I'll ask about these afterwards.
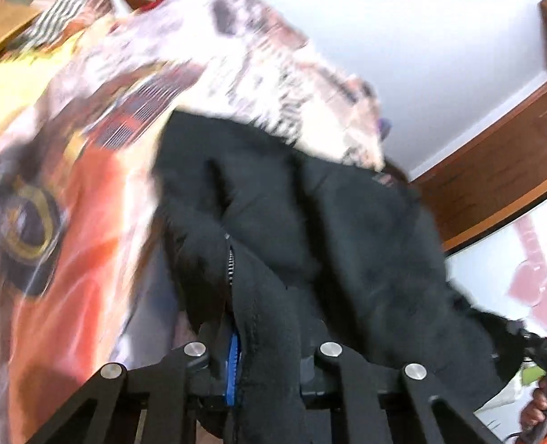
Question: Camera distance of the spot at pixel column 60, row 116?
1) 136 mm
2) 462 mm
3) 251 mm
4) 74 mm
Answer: 3

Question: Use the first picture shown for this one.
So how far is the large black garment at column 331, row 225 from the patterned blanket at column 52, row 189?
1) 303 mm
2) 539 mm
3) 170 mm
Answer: 1

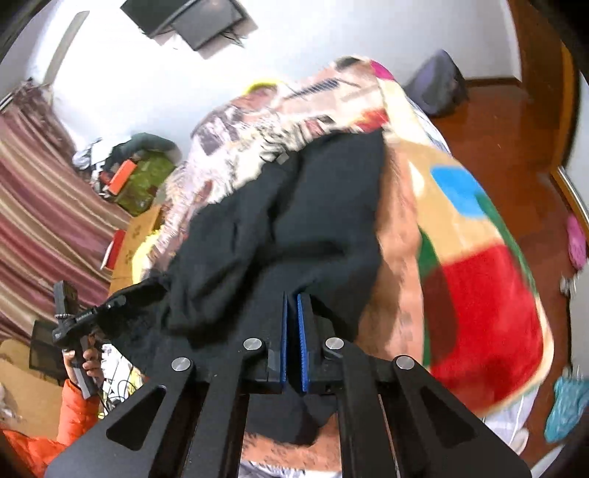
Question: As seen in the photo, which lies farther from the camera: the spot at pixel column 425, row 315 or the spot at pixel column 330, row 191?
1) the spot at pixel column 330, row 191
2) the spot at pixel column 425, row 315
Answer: 1

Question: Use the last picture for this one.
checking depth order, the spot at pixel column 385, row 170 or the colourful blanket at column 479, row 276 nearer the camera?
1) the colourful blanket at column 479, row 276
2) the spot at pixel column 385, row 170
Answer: 1

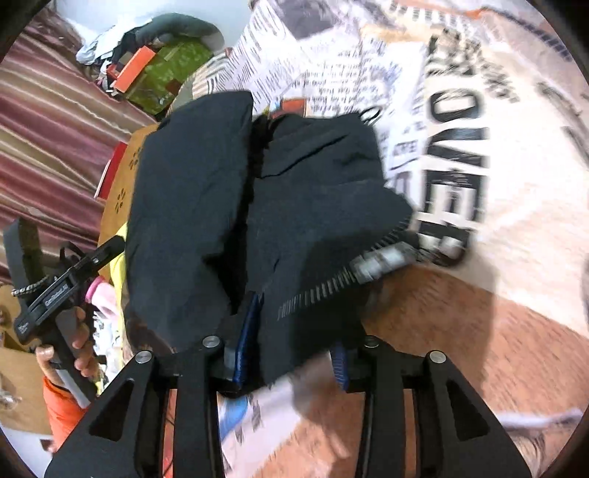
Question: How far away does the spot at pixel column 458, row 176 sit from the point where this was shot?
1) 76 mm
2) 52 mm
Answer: 1

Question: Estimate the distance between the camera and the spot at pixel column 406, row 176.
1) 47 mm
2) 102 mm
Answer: 2

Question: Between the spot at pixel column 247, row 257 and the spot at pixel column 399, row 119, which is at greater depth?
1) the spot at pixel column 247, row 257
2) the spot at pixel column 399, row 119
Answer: 1

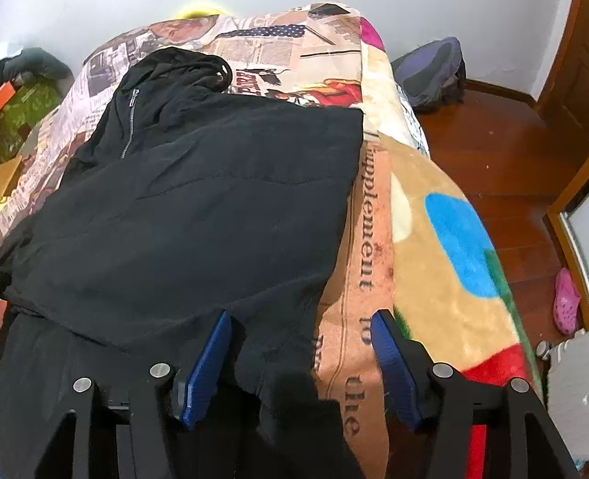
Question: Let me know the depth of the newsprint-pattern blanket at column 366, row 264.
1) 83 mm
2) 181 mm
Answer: 2

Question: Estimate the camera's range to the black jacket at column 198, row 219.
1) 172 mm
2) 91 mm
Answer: 1

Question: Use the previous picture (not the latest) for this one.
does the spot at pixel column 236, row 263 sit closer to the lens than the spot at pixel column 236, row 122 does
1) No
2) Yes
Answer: 2

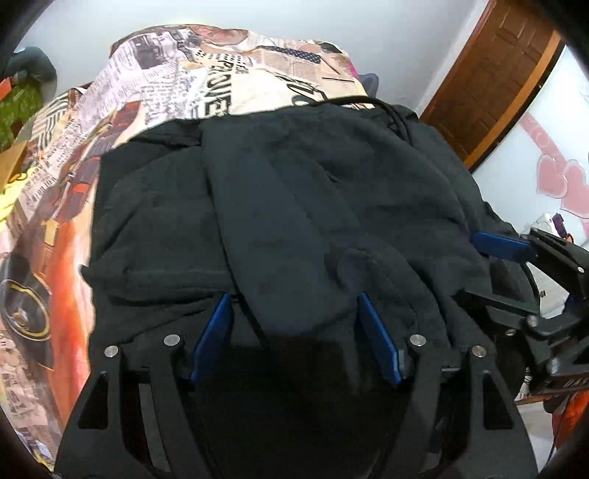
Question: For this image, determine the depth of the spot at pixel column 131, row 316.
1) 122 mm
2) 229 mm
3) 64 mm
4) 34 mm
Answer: 1

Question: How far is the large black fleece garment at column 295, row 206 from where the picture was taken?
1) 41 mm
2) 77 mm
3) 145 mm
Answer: 3

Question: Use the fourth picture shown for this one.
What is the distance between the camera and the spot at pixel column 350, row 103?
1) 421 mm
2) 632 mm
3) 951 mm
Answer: 1

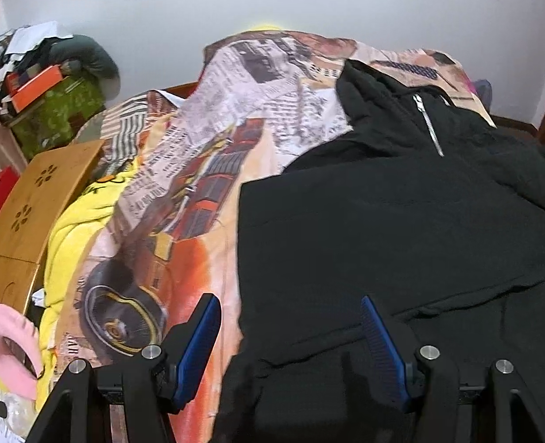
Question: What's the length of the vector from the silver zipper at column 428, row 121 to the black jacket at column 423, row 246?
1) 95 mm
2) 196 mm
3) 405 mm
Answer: 2

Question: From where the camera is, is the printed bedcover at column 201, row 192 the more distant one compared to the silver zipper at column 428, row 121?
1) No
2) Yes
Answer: 2

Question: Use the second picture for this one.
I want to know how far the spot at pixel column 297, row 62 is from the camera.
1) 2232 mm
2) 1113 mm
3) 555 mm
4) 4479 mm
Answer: 2

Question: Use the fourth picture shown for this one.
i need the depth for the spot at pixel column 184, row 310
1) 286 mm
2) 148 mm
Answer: 2

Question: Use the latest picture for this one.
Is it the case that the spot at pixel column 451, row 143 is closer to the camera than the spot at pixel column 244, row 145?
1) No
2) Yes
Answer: 2

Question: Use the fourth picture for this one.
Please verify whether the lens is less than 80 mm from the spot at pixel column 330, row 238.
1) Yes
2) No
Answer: 2

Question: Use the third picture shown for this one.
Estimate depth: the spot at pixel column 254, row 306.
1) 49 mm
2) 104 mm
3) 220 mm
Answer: 2

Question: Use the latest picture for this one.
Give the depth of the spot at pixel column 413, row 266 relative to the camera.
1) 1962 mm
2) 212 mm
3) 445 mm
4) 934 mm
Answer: 2

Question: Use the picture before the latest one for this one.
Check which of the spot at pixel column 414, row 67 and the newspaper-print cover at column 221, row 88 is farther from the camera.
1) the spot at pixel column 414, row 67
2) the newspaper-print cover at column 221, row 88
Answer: 1

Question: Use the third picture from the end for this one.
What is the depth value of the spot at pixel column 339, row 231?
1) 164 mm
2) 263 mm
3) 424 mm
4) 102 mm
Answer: 1

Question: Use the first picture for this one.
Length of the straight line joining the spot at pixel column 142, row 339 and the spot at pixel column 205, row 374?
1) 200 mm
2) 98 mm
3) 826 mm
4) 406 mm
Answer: 1

